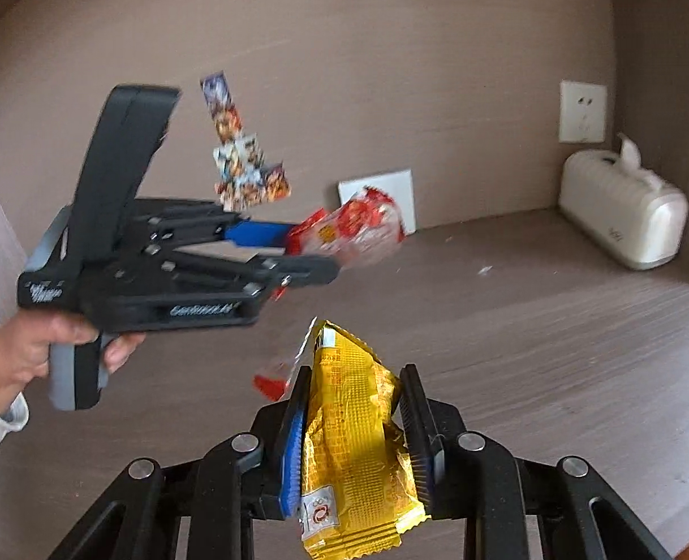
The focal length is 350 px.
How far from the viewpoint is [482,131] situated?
0.364 meters

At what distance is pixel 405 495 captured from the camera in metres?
0.085

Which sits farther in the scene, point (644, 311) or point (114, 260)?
point (644, 311)

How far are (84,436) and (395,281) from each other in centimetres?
37.7

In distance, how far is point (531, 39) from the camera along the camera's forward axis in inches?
11.48

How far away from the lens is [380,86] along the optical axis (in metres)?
0.329

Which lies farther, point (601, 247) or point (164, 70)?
point (601, 247)

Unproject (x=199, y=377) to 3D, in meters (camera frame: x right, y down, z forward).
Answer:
(-0.140, 0.092, 0.304)

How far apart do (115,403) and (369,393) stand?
32.7 centimetres

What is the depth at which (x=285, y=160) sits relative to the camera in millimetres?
371

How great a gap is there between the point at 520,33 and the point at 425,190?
9.35 inches

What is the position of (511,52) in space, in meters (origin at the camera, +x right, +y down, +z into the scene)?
(0.188, -0.266, 0.303)

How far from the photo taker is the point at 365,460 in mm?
87

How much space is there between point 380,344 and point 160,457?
21.8 cm

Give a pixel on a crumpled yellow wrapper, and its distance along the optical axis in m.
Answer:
(353,442), 0.090 m

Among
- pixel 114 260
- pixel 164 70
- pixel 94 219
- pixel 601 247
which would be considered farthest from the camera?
pixel 601 247

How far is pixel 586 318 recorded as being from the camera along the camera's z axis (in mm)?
265

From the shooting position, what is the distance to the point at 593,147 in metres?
0.370
